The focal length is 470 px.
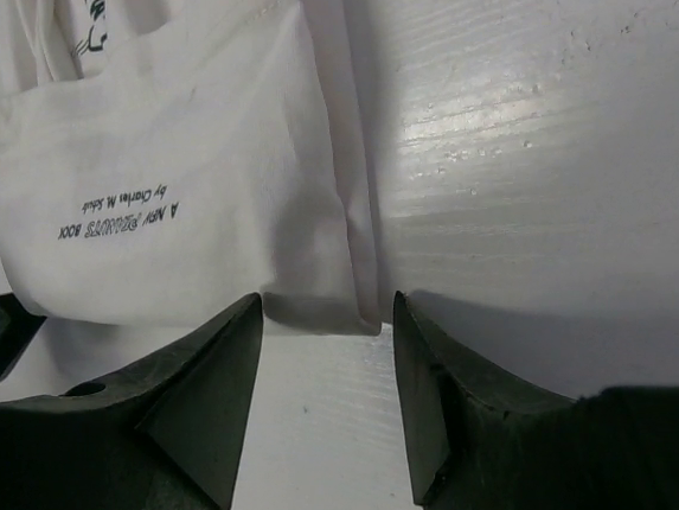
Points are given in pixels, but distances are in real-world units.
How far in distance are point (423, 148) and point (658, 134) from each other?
0.057 metres

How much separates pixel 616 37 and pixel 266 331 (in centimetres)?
13.1

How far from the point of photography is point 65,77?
24.1 cm

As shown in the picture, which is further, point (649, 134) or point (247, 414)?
point (247, 414)

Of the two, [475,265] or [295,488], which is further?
[295,488]

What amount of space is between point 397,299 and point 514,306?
0.033 metres

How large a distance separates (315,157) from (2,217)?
21.3cm

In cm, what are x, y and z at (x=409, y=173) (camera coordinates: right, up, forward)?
(2.1, 2.4, 14.0)

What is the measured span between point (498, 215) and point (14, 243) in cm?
24.1

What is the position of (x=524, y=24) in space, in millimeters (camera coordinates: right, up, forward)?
(46, 57, 113)

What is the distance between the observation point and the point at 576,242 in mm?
115

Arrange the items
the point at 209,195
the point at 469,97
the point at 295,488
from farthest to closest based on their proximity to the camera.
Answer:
the point at 295,488, the point at 209,195, the point at 469,97

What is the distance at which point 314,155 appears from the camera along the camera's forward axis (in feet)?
0.439

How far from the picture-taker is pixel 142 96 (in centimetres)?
18.8

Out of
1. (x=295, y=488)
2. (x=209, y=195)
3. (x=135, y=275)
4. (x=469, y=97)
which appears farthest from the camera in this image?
(x=295, y=488)

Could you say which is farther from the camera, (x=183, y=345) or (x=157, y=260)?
(x=157, y=260)

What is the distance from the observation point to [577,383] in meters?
0.121

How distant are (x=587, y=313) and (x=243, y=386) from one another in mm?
90

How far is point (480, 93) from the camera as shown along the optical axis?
12.3cm

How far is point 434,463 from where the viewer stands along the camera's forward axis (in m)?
0.081

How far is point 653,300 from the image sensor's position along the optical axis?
0.107m

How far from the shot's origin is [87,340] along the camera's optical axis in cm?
30.1

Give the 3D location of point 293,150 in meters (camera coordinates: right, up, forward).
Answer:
(-0.013, 0.030, 0.133)
